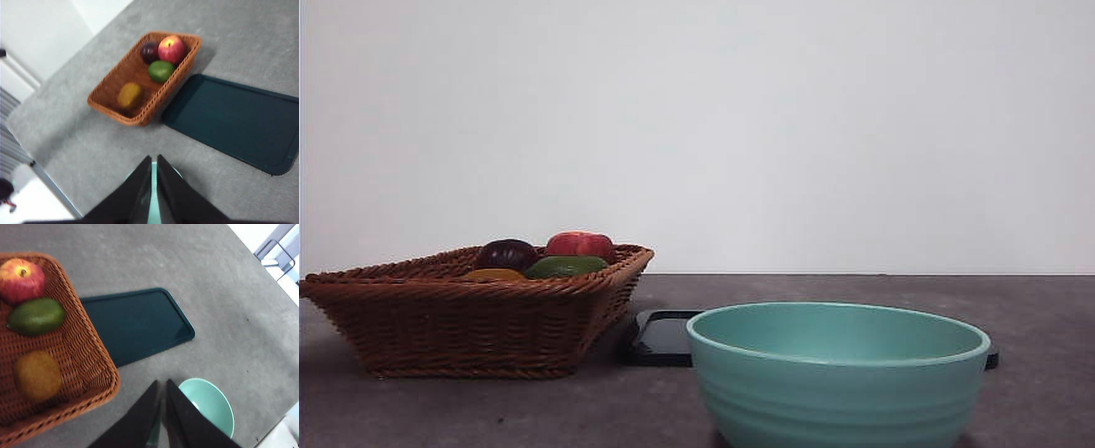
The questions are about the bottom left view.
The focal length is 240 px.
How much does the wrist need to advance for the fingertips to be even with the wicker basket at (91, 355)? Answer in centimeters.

23.5 cm along the approach axis.

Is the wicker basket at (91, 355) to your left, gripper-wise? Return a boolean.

true

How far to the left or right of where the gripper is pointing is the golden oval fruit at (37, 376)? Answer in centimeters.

16.8 cm left, roughly.

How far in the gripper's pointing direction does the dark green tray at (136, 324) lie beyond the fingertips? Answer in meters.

Estimated 0.380 m.

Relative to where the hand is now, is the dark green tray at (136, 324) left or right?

Going by the photo, left.

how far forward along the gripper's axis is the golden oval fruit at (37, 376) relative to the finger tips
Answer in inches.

6.8 in or so.

